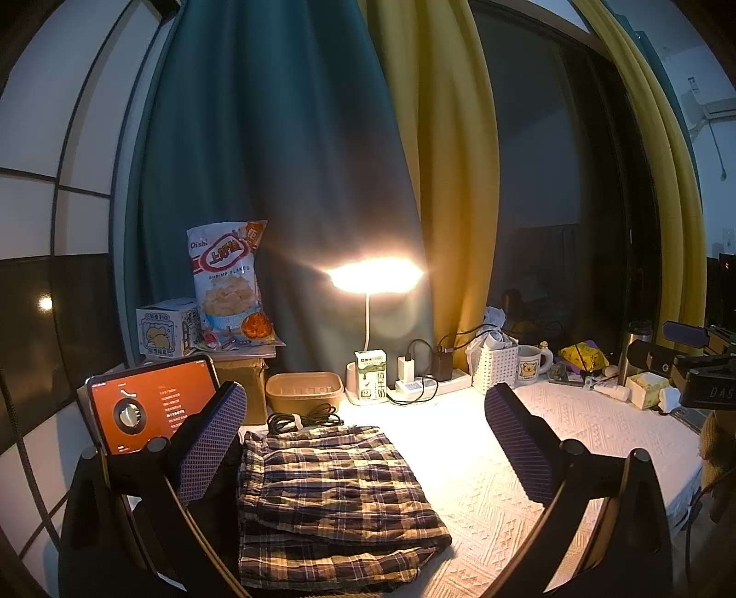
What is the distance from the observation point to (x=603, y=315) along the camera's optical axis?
2.833ft

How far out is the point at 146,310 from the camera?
450mm

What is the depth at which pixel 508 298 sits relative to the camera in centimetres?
85.1

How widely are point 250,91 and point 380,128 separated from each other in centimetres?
35.1

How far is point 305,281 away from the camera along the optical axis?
0.603 m

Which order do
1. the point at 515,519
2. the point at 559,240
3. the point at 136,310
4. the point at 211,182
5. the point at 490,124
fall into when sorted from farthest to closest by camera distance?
1. the point at 559,240
2. the point at 211,182
3. the point at 490,124
4. the point at 136,310
5. the point at 515,519

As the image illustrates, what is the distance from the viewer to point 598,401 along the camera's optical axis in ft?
1.510

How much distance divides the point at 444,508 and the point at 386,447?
0.450 ft

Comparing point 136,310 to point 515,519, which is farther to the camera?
point 136,310

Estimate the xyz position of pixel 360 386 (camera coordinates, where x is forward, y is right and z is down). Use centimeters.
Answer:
(61.0, -1.1, 18.3)

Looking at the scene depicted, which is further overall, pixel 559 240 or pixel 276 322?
pixel 559 240

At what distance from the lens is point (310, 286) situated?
1.987ft

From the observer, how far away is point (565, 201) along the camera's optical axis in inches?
35.90

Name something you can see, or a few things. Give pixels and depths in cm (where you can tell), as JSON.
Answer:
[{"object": "coiled black cable", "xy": [303, 421]}, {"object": "lit tablet", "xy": [152, 404], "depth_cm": 32.9}, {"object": "power strip", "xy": [432, 384], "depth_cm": 64.7}, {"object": "brown tray", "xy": [303, 390], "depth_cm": 56.6}, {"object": "plaid pants", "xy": [330, 497], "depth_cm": 27.4}, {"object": "mug", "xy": [531, 366], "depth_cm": 61.8}]

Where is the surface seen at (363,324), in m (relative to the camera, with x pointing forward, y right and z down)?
(0.644, -0.006, 0.048)

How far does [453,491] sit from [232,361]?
1.471 feet

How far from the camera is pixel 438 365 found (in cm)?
65.6

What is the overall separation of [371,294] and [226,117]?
578 mm
